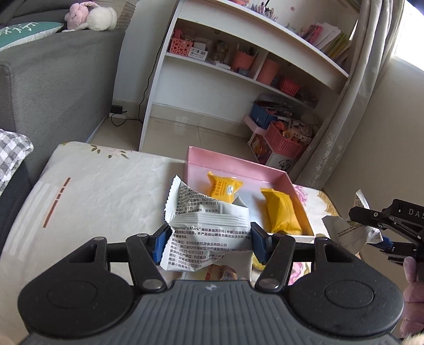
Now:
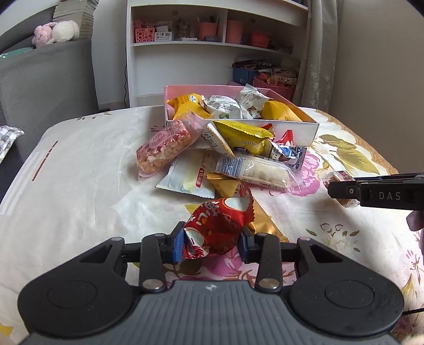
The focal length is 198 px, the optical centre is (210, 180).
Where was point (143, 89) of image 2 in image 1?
[161, 98]
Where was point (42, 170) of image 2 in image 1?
[54, 217]
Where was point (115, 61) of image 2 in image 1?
[143, 61]
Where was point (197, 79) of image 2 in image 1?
[216, 104]
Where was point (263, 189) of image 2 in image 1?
hidden
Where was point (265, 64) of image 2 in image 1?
[286, 112]
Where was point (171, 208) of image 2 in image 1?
hidden
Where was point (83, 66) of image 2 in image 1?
[110, 60]
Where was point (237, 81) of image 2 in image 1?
[253, 118]
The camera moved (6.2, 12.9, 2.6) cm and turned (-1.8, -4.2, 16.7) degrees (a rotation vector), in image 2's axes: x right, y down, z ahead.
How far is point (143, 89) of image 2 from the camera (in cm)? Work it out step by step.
In image 1: (161, 98)
Lens distortion: too large to triangulate
Estimated depth ≈ 110.6 cm
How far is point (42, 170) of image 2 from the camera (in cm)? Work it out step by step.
In image 1: (54, 217)
Lens distortion: too large to triangulate
Estimated depth ≈ 22.2 cm
